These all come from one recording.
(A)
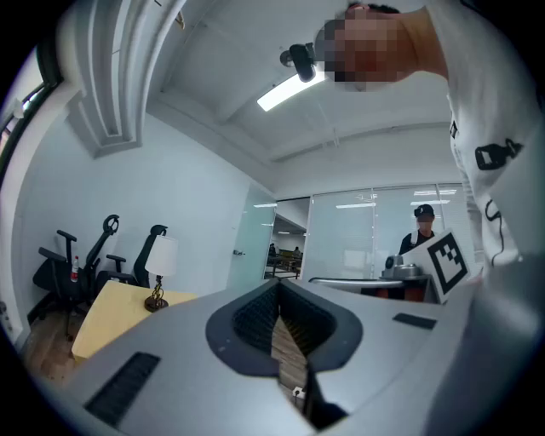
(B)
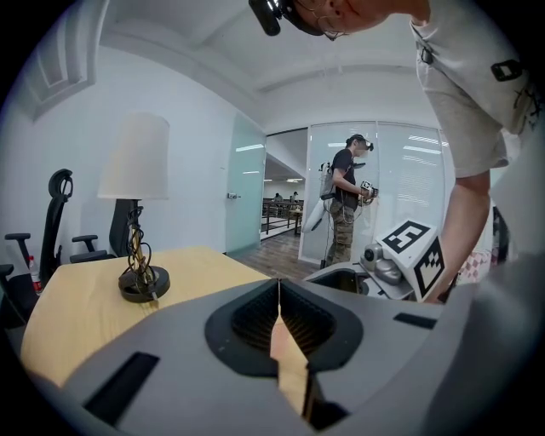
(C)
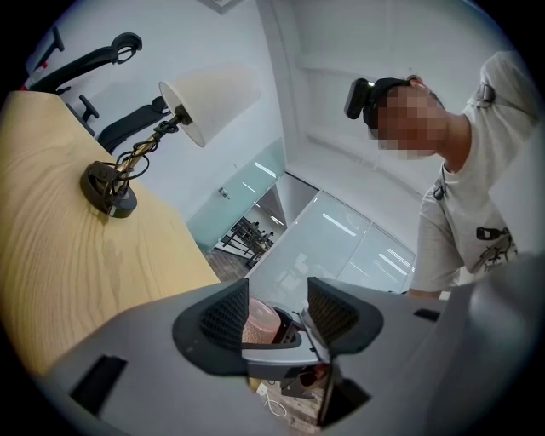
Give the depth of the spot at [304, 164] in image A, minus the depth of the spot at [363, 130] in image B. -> 4.1 feet
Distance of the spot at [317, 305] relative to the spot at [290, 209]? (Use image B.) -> Around 12.3 feet
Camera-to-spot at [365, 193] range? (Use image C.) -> Around 7.0 feet
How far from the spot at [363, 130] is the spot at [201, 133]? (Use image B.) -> Around 7.3 feet
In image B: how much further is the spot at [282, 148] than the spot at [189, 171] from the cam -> Around 5.7 feet
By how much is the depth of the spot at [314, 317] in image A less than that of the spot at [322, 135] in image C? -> 7.6 feet
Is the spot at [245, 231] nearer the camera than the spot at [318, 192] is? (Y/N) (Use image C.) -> N
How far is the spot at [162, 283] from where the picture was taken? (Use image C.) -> Around 0.5 feet
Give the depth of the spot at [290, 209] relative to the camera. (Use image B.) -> Around 12.4 feet
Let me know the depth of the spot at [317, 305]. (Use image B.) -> Around 0.2 feet
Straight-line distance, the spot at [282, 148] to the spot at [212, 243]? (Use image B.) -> Around 8.9 feet
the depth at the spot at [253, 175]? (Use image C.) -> Around 6.8 feet
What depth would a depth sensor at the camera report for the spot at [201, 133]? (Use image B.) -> Around 4.2 feet
